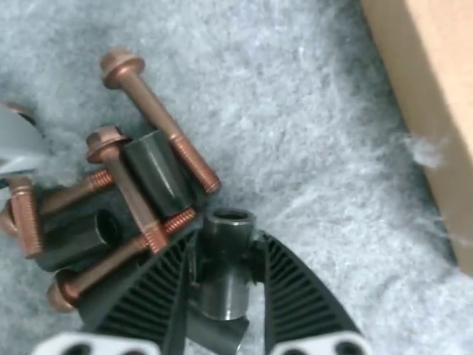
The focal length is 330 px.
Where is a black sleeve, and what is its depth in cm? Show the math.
Position in the image: (159, 181)
Edge pixels: (140, 137), (178, 211)
Size in pixels = sqrt((178 - 140)**2 + (211 - 137)**2) = 83 px
Real size ~ 3.3 cm
Depth = focal length * real size / size in pixels = 330 * 3.3 / 83 = 13.1 cm
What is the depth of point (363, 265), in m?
0.140
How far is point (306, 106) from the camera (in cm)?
14.7
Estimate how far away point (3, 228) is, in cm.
14.6
